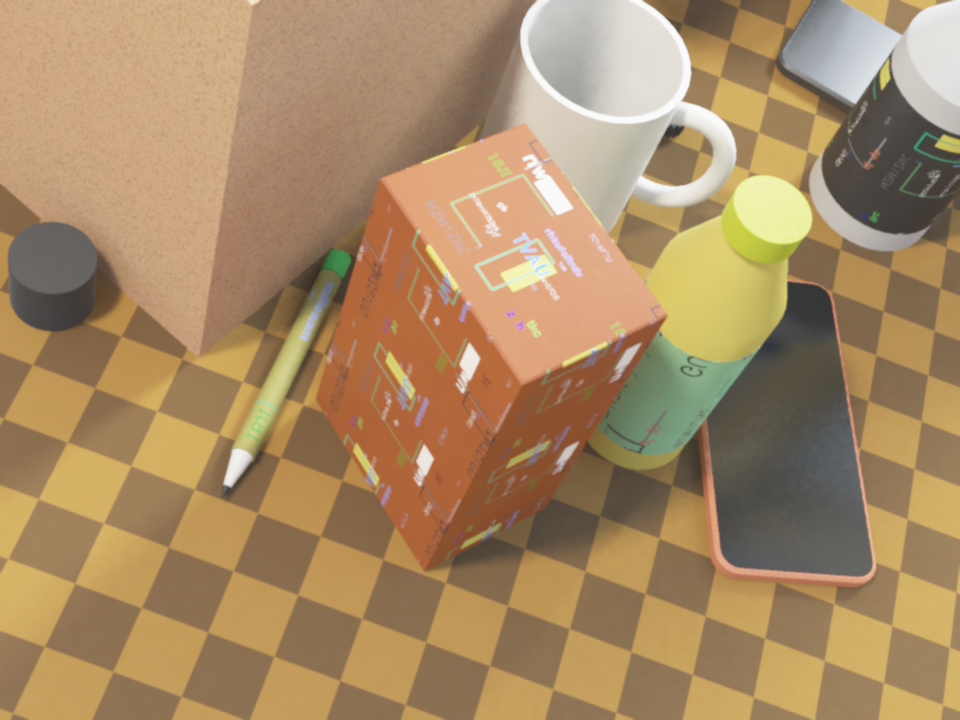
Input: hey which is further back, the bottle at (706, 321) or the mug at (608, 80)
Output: mug
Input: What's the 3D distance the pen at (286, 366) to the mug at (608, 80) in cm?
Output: 21.1
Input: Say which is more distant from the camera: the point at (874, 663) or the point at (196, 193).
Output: point at (874, 663)
